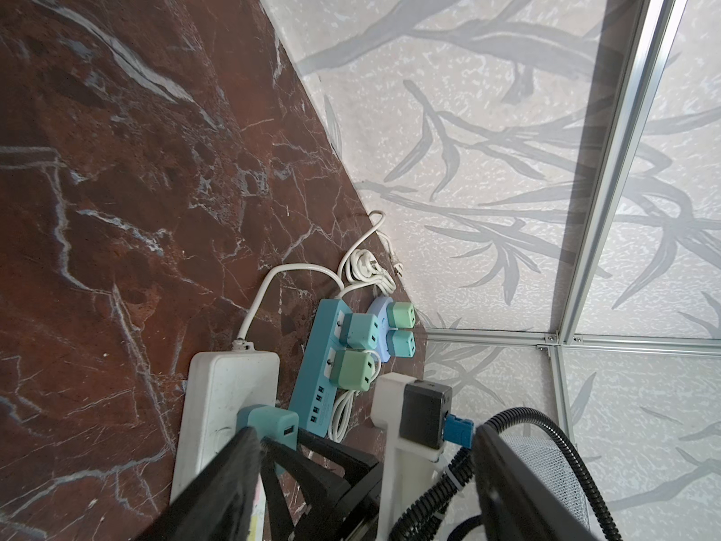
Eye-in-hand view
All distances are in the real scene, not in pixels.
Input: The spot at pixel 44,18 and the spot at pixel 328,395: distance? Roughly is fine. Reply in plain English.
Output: It comes to 15 inches.
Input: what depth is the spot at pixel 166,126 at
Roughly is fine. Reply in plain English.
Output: Its depth is about 10 inches.
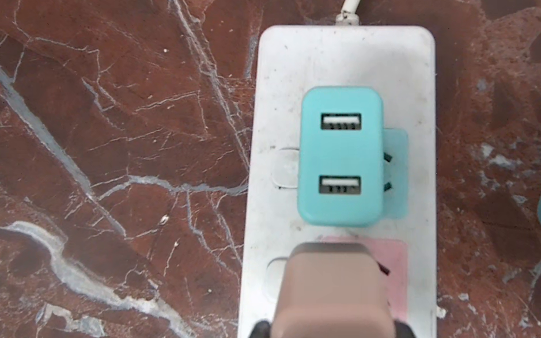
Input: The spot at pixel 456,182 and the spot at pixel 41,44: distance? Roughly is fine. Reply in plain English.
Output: It comes to 9 inches.
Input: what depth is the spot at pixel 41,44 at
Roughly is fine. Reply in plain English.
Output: Its depth is about 9 inches.
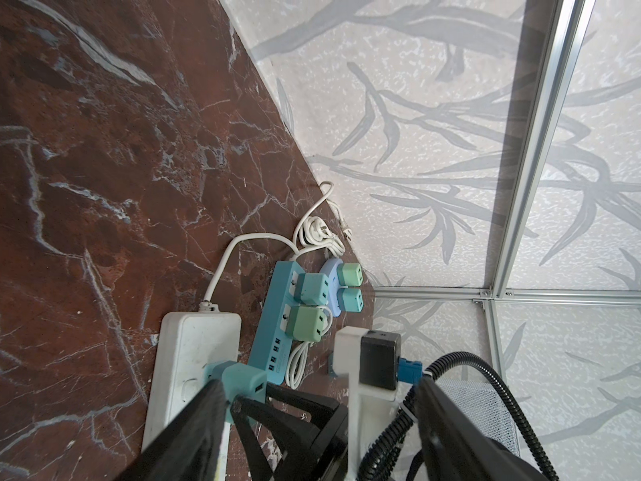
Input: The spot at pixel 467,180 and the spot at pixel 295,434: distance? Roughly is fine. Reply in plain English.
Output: It comes to 21 inches.
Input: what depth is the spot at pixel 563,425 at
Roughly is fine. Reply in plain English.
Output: Its depth is about 27 inches.
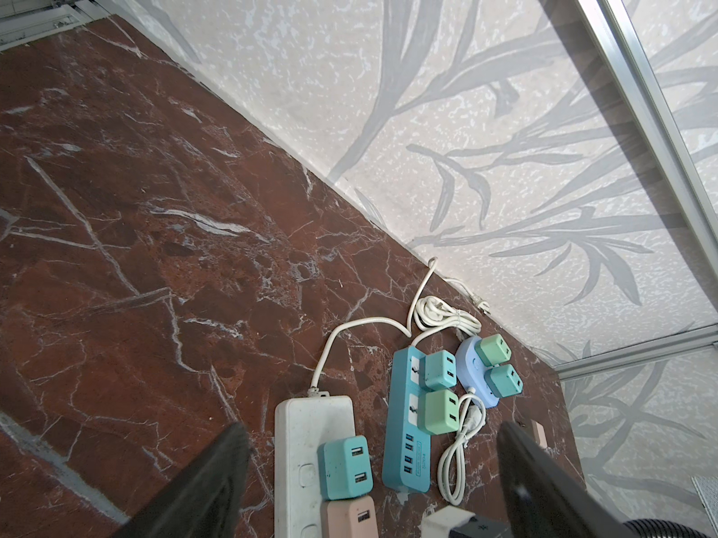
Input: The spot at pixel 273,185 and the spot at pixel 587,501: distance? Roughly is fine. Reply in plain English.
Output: It comes to 17 inches.
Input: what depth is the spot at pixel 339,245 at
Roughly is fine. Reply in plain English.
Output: Its depth is about 19 inches.
